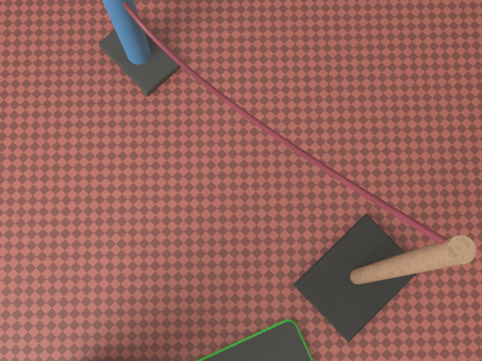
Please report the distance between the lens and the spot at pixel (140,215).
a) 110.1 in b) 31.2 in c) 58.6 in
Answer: b
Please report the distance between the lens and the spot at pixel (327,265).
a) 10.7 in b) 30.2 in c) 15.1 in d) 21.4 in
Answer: b
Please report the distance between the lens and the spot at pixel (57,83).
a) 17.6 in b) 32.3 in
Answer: b
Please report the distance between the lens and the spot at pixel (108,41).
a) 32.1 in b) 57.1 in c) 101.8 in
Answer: a
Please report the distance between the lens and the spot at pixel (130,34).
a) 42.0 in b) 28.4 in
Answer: b
